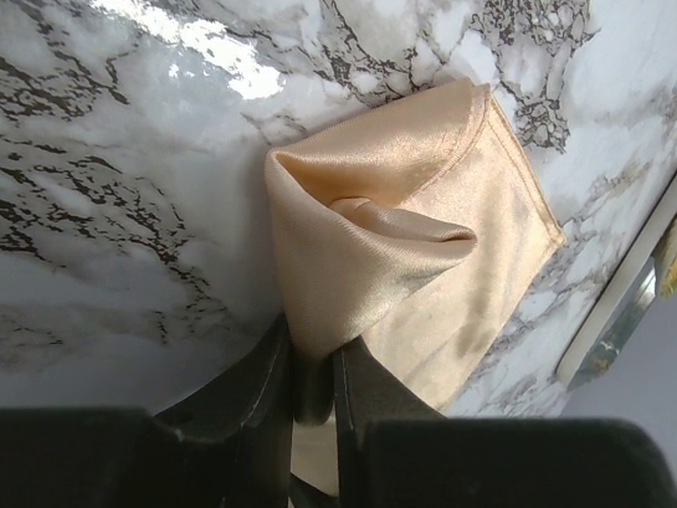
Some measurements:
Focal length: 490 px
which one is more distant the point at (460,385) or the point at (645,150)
point at (645,150)

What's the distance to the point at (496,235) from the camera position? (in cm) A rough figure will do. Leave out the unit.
22

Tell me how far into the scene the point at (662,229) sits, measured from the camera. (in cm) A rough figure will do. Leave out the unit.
47

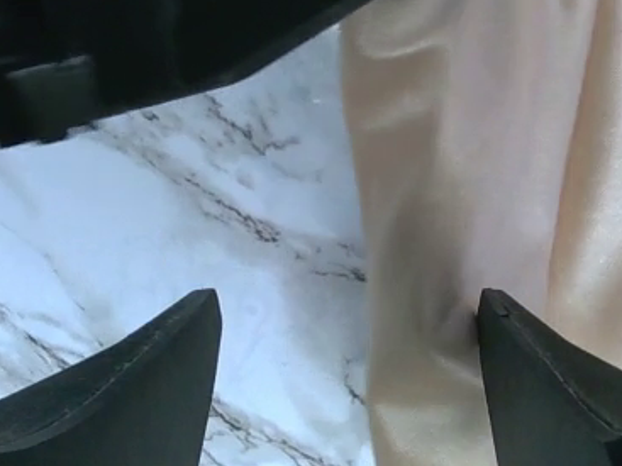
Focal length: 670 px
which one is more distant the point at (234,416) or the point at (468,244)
point at (234,416)

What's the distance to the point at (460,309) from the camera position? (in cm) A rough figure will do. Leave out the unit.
15

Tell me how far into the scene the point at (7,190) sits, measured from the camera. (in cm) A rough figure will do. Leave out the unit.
22

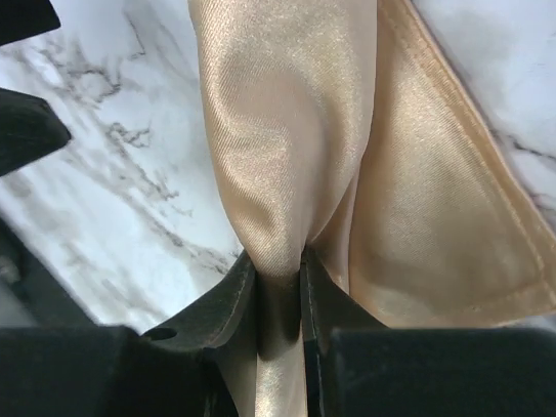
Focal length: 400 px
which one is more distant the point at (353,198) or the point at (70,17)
point at (70,17)

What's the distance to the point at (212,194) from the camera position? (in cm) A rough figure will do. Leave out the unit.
18

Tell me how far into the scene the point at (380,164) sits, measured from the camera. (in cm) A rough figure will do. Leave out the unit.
12

